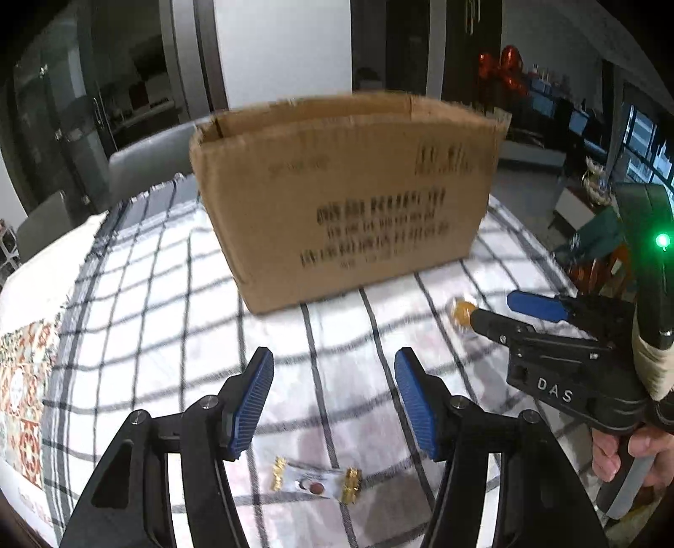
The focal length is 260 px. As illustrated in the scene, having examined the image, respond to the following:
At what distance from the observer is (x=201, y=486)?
44 millimetres

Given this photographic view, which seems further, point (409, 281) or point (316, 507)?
point (409, 281)

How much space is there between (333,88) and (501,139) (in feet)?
3.881

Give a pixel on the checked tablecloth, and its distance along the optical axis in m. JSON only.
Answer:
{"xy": [169, 329], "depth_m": 0.223}

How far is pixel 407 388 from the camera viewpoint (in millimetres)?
100

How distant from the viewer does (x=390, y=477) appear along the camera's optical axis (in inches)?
5.56

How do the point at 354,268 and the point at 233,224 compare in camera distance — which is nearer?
the point at 233,224

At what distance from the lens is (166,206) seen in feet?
1.252

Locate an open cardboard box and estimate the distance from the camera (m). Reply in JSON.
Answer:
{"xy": [346, 198], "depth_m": 0.162}

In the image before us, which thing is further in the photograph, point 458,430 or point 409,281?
point 409,281

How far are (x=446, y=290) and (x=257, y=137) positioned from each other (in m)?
0.215

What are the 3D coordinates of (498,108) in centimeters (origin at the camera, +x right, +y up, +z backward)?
(156.8, 170.2, -164.6)

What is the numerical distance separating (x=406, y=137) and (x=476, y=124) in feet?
0.206

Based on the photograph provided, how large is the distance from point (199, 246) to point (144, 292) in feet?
0.309

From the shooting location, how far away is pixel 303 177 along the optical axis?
0.467ft

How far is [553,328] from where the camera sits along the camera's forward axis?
0.203m

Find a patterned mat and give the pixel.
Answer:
[25,380]

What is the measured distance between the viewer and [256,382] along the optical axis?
97 mm

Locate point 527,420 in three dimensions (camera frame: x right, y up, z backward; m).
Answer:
(0.066, -0.045, -0.061)

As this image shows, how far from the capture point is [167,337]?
21.7cm
